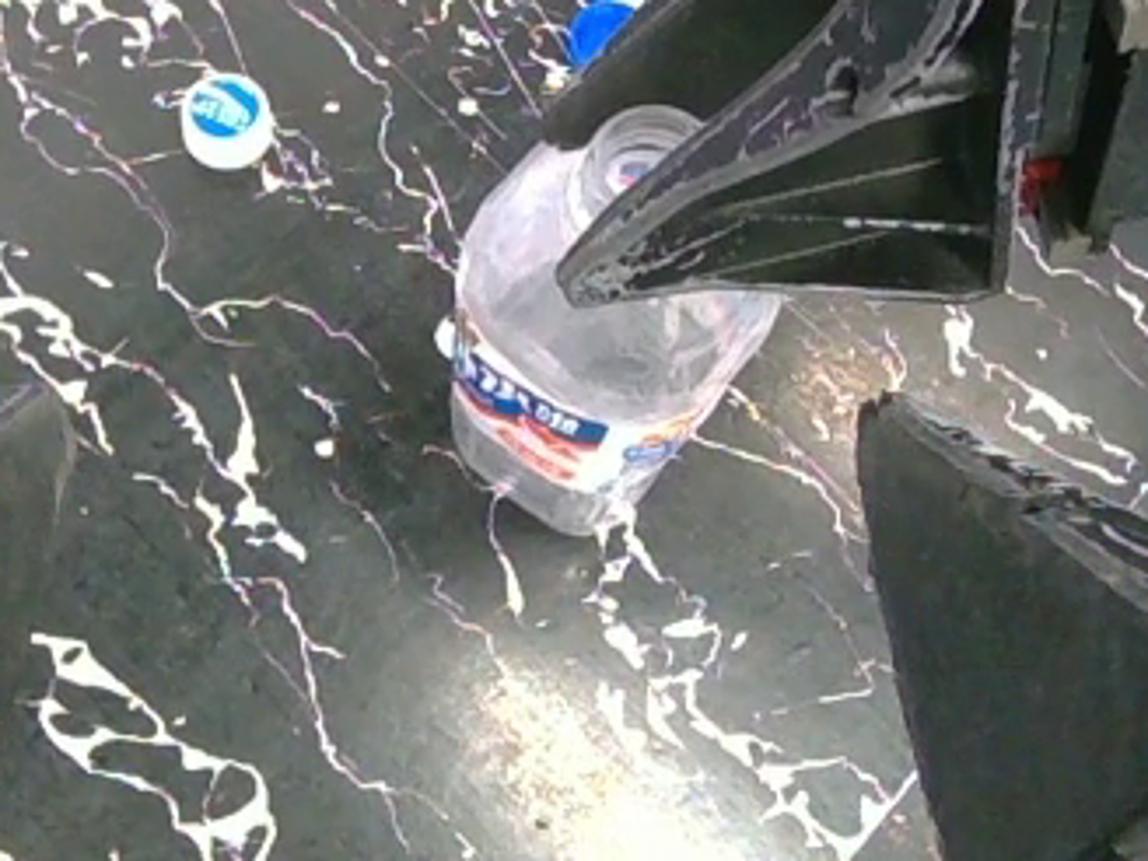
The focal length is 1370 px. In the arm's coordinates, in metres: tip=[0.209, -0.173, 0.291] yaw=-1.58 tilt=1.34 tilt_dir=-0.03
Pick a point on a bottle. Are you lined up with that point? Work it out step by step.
Bottle: pixel (572, 397)
Spot straight below the gripper: (383, 751)
Gap right in the image ~ 0.036 m
Gap up in the image ~ 0.059 m
Image right, in the arm's axes = (cos(yaw), sin(yaw)) = (cos(-1.58), sin(-1.58)) = (-0.009, -1.000)
Image up, in the arm's axes = (-sin(yaw), cos(yaw)) = (1.000, -0.009)
Move = gap right * image right + gap up * image up = 0.036 * (-0.009, -1.000) + 0.059 * (1.000, -0.009) = (0.059, -0.037) m
Goal = tip + move = (0.209, -0.173) + (0.059, -0.037) = (0.268, -0.210) m
Length of the move = sqrt(0.059**2 + (-0.037)**2) = 0.070 m
Lined up (within 0.02 m)? 0.070 >= 0.02, so no
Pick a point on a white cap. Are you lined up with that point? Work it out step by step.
White cap: pixel (229, 110)
Spot straight below the gripper: (383, 751)
Gap right in the image ~ -0.061 m
Gap up in the image ~ 0.203 m
Image right, in the arm's axes = (cos(yaw), sin(yaw)) = (cos(-1.58), sin(-1.58)) = (-0.009, -1.000)
Image up, in the arm's axes = (-sin(yaw), cos(yaw)) = (1.000, -0.009)
Move = gap right * image right + gap up * image up = -0.061 * (-0.009, -1.000) + 0.203 * (1.000, -0.009) = (0.204, 0.059) m
Goal = tip + move = (0.209, -0.173) + (0.204, 0.059) = (0.413, -0.114) m
Length of the move = sqrt(0.204**2 + 0.059**2) = 0.212 m
Lined up (within 0.02 m)? 0.212 >= 0.02, so no
